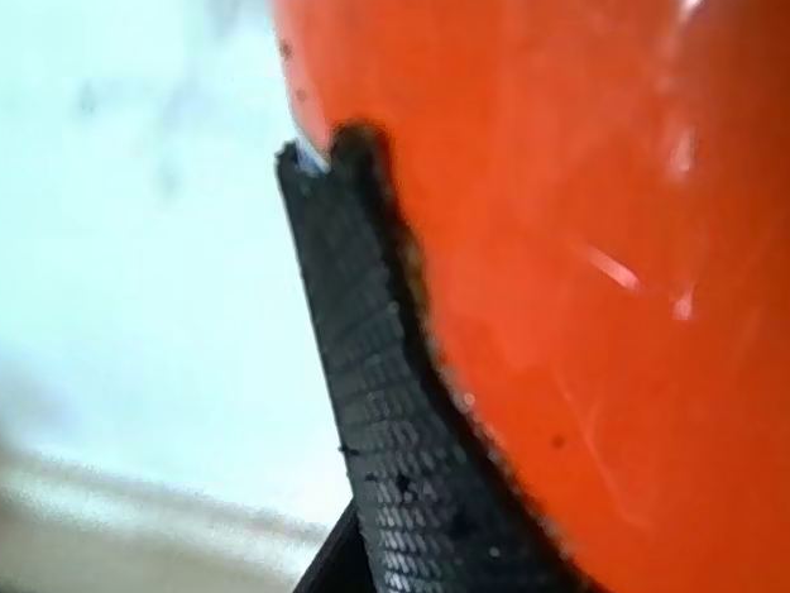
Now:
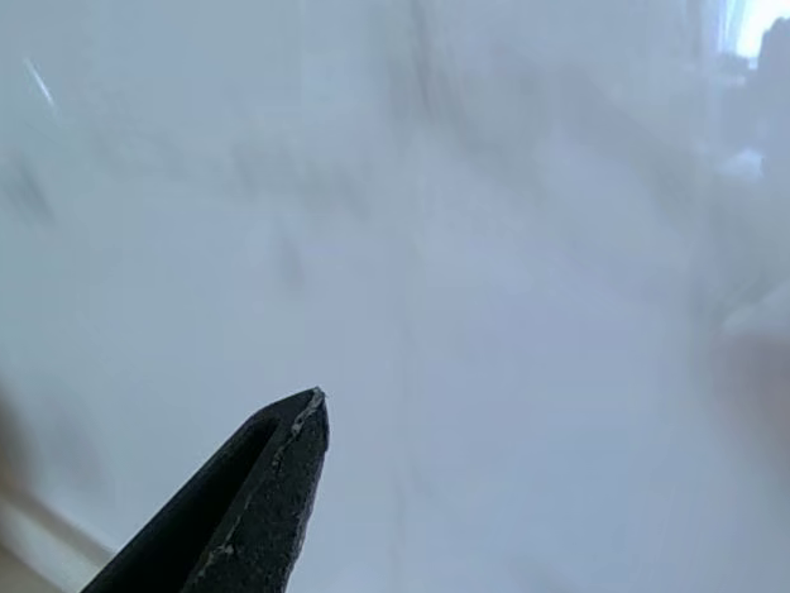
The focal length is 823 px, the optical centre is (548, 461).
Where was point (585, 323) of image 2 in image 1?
hidden
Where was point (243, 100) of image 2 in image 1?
[85, 36]
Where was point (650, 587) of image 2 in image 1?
hidden
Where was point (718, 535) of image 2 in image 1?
hidden
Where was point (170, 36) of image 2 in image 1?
out of view
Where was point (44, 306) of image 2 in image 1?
out of view
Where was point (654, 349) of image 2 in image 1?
hidden
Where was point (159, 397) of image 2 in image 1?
[109, 333]
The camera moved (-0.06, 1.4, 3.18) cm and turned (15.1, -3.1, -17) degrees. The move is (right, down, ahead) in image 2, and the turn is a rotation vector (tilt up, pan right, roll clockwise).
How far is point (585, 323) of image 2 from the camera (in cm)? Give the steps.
Match in image 1: hidden, so can't triangulate
Depth ≈ 20.6 cm
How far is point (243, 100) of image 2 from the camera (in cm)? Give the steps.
Match in image 1: (85, 36)
Lens distortion: small
Without the rotation = (85, 36) rotated by (-15.1, 3.1, 17) degrees = (282, 195)
Shift in y = 195 - 100 = 95 px
Pixels from centre = 195 - 461 = -266 px
Depth = (focal length · move down - pixels from centre · move ahead) / shift = (823 · 1.4 - (-266) · 3.18) / 95 = (1152.2 - (-845.88)) / 95 = 1998.08 / 95 = 21.0 cm
